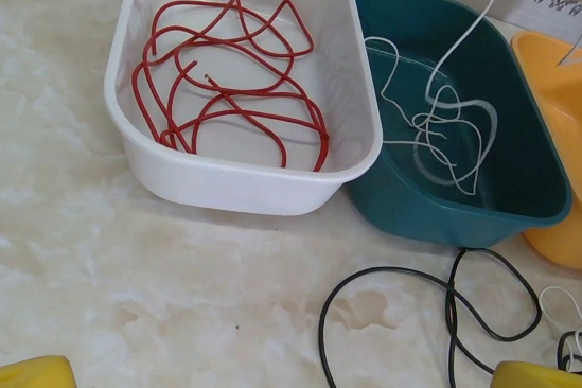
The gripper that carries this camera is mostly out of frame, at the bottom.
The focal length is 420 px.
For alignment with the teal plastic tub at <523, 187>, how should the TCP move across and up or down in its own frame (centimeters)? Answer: 19.4 to the right, then 4.5 down
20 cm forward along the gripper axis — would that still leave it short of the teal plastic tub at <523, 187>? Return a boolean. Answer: True
